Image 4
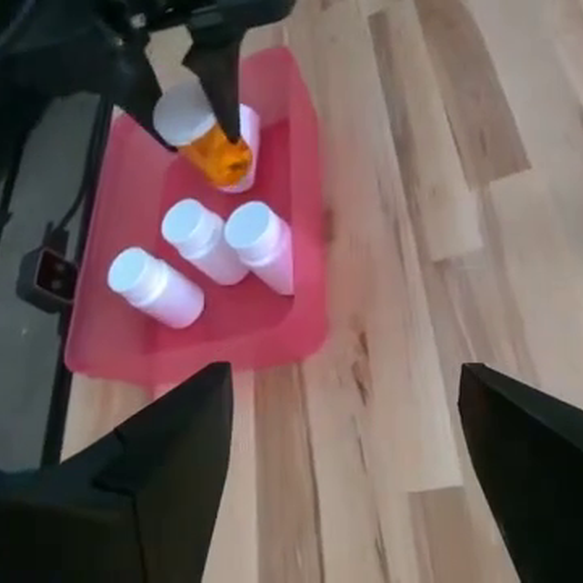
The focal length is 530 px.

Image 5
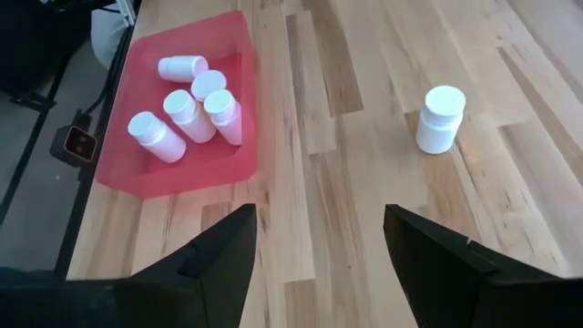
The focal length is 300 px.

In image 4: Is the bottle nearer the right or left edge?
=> left
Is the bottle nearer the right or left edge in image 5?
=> left
